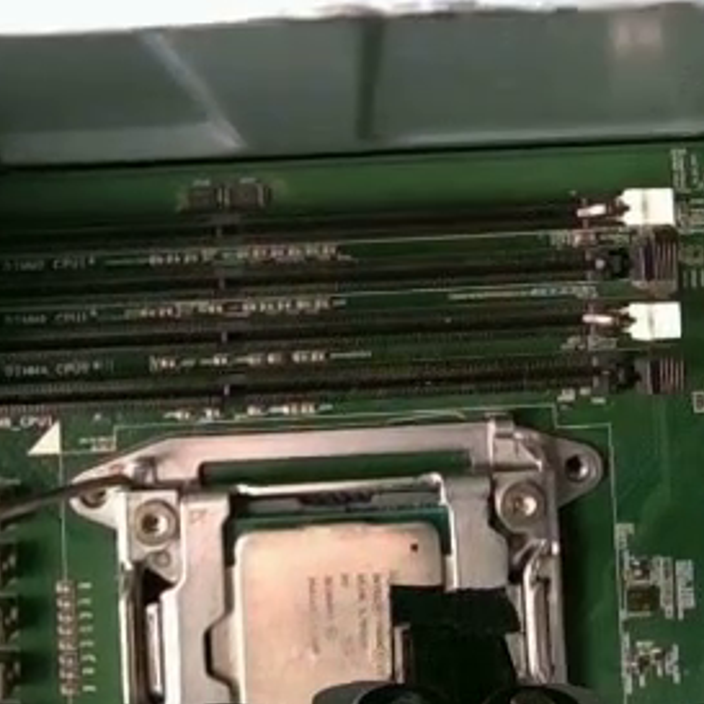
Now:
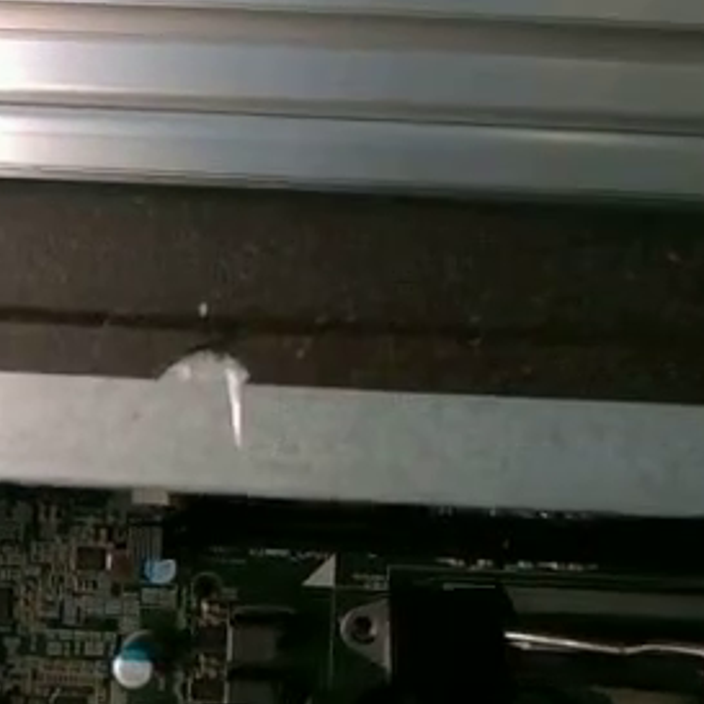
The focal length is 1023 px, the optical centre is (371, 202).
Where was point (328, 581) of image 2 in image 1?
[54, 448]
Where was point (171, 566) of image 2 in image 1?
out of view
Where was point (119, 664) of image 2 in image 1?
out of view
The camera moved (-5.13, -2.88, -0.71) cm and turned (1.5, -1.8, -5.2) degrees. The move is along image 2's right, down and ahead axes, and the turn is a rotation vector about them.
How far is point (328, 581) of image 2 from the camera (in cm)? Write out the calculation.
In image 1: (54, 448)
Lens distortion: small
With the camera's turn undone = (54, 448) rotated by (-1.5, 1.8, 5.2) degrees = (65, 446)
Shift in x = 65 - 328 = -263 px
Pixels from centre = 65 - 371 = -306 px
Depth = (focal length × move right - pixels from centre × move ahead) / shift = (1023 × (-5.13) - (-306) × (-0.71)) / (-263) = (-5247.99 - 217.26) / (-263) = -5465.25 / (-263) = 20.8 cm
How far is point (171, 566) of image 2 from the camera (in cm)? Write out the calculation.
In image 1: out of view, so can't triangulate
Depth ≈ 20.5 cm
